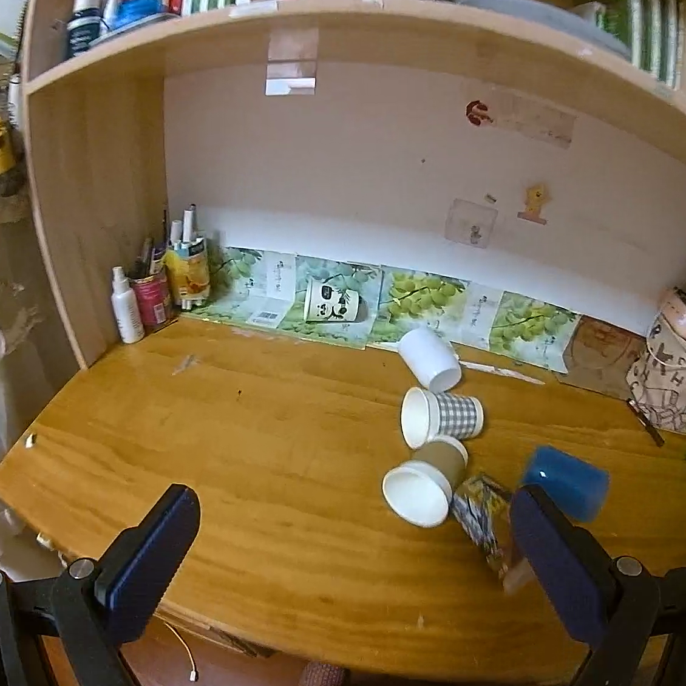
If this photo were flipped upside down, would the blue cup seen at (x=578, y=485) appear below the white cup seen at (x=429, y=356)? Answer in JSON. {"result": "no"}
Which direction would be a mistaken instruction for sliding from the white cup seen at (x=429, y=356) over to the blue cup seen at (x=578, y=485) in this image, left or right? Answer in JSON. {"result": "left"}
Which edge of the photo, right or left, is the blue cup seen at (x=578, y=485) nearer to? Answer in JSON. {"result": "right"}
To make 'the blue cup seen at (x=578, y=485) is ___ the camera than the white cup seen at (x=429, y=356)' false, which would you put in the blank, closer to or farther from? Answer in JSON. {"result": "farther from"}
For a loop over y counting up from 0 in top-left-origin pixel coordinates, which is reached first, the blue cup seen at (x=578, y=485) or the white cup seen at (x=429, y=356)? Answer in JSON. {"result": "the white cup"}
